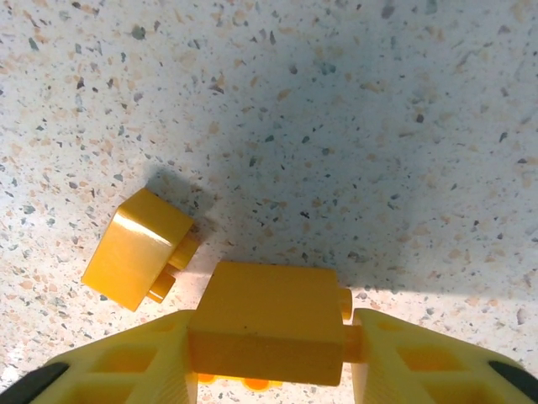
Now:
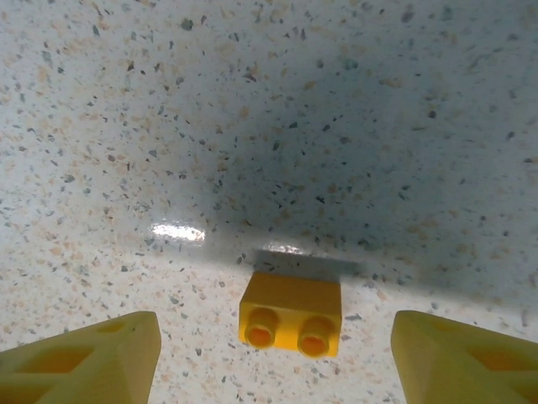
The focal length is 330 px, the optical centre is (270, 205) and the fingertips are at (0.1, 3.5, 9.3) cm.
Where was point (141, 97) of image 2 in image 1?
[97, 117]
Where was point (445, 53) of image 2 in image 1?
[431, 51]
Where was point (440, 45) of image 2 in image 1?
[425, 41]
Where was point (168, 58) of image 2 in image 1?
[122, 72]
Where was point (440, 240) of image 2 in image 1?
[432, 247]
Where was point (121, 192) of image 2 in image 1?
[89, 220]
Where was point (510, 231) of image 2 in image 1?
[505, 233]
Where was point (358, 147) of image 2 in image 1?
[341, 158]
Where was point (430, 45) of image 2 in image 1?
[414, 43]
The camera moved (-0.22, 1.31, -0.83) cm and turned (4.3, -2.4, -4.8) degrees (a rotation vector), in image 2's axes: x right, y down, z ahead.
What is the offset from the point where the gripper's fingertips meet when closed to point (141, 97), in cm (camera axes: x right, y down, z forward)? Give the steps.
In image 1: (97, 117)
Lens distortion: small
Without the rotation = (97, 117) rotated by (-4.3, 2.4, 4.8) degrees = (124, 132)
Shift in y = 132 - 97 = 35 px
Pixels from centre = 132 - 205 = -73 px
Depth = (focal length · move down - pixels from centre · move ahead) / shift = (330 · 1.31 - (-73) · (-0.83)) / 35 = (432.3 - 60.59) / 35 = 371.71 / 35 = 10.6 cm
Right of the camera = (x - centre x) · depth / focal length = (141 - 270) · 10.6 / 330 = -4.1 cm
Down from the camera = (y - centre y) · depth / focal length = (97 - 205) · 10.6 / 330 = -3.5 cm
Offset = (right, down, depth) - fingertips = (-4.1, -3.5, 10.6) - (0.1, 3.5, 9.3) = (-4.2, -7.0, 1.3) cm
Between the fingers? no
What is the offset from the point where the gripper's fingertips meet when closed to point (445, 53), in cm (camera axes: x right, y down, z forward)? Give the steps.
In image 1: (431, 51)
Lens distortion: small
Without the rotation = (431, 51) rotated by (-4.3, 2.4, 4.8) degrees = (455, 91)
Shift in y = 91 - 53 = 38 px
Pixels from centre = 91 - 205 = -114 px
Depth = (focal length · move down - pixels from centre · move ahead) / shift = (330 · 1.31 - (-114) · (-0.83)) / 38 = (432.3 - 94.62) / 38 = 337.68 / 38 = 8.9 cm
Right of the camera = (x - centre x) · depth / focal length = (445 - 270) · 8.9 / 330 = 4.7 cm
Down from the camera = (y - centre y) · depth / focal length = (53 - 205) · 8.9 / 330 = -4.1 cm
Offset = (right, down, depth) - fingertips = (4.7, -4.1, 8.9) - (0.1, 3.5, 9.3) = (4.6, -7.6, -0.4) cm
Between the fingers? no
